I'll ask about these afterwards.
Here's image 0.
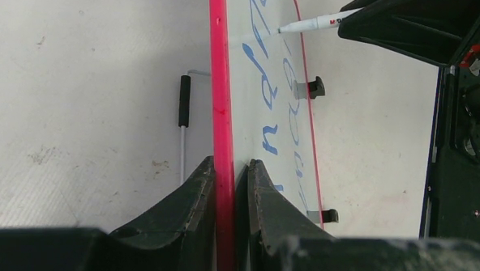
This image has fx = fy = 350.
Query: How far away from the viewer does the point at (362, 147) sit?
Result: 0.453m
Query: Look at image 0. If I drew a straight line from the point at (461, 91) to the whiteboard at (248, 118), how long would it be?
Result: 0.564m
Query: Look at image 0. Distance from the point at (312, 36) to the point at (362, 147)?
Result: 0.161m
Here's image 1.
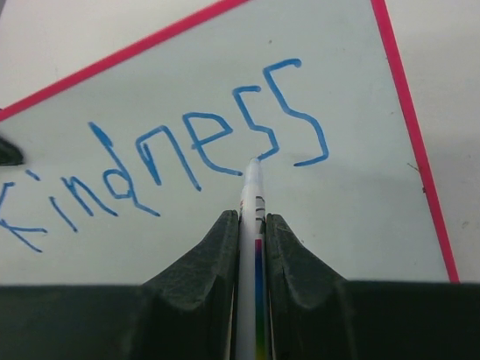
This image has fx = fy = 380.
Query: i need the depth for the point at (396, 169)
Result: 0.212m
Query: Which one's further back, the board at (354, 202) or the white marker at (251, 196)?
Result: The board
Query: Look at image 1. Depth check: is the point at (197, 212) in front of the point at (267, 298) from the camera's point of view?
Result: No
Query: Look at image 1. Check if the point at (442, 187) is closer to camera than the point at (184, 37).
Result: No
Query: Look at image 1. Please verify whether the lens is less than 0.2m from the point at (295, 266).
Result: Yes
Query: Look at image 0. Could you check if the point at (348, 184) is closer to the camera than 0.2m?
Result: No
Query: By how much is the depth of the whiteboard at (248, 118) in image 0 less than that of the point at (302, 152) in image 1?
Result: 0.064m
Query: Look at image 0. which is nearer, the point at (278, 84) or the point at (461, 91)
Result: The point at (278, 84)
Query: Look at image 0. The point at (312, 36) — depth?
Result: 0.460m
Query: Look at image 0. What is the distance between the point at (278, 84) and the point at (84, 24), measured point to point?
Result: 0.210m
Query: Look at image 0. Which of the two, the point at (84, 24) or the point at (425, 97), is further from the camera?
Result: The point at (425, 97)
